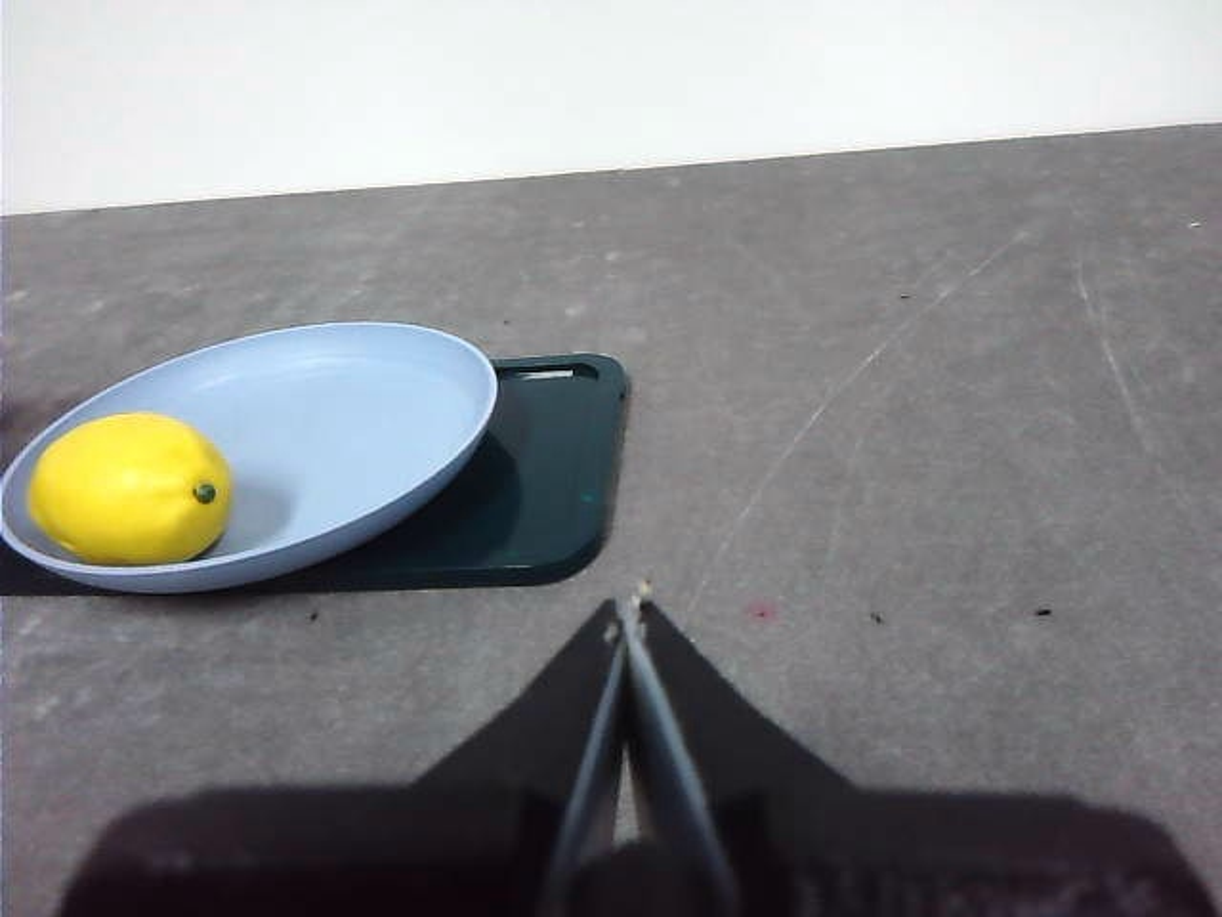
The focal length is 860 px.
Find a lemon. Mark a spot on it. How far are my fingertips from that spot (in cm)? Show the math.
Where the fingertips would meet: at (633, 662), depth ≈ 12.3 cm
Lemon: at (128, 490), depth ≈ 29.3 cm
Forward = object depth − fingertip depth = 29.3 − 12.3 = 17.0 cm
Right of the fingertips ≈ -16.9 cm
Down from the fingertips ≈ -1.8 cm
Distance = √(forward² + right² + down²) = √(17.0² + (-16.9)² + (-1.8)²) = 24.0 cm
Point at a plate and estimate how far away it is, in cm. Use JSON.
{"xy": [361, 419], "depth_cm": 40.4}
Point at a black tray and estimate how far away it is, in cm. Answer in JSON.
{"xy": [545, 476], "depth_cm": 36.2}
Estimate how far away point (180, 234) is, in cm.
69.4
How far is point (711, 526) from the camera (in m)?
0.333
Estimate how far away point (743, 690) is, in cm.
26.6
